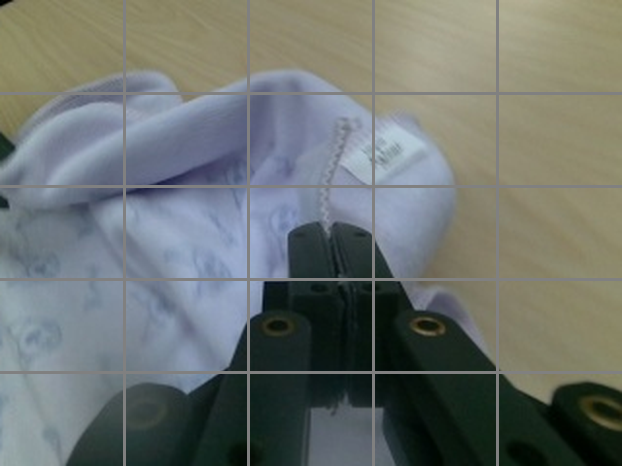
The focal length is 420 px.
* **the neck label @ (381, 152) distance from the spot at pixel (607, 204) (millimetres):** 111
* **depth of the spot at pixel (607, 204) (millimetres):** 207
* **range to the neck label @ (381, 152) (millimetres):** 195
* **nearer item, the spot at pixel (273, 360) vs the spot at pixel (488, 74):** spot at pixel (273, 360)
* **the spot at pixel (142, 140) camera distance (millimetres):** 203
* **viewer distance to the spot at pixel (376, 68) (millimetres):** 294
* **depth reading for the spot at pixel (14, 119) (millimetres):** 328
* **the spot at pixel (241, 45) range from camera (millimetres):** 338
